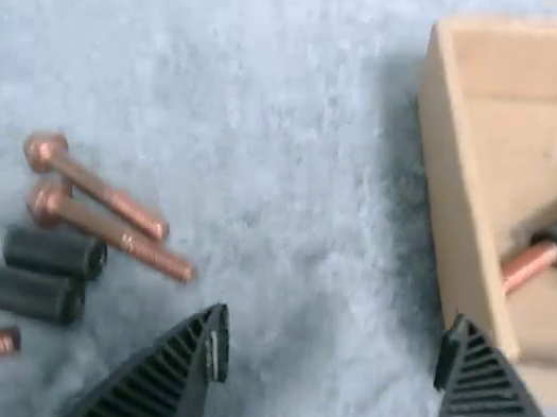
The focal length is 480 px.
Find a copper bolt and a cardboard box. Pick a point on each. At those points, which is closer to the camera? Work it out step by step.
Copper bolt: pixel (46, 149), depth ≈ 20.2 cm
Cardboard box: pixel (507, 85), depth ≈ 23.3 cm
Depths: 20.2 < 23.3
Closer: copper bolt
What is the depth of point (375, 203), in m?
0.206
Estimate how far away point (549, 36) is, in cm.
21.0
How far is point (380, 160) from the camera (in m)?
0.219
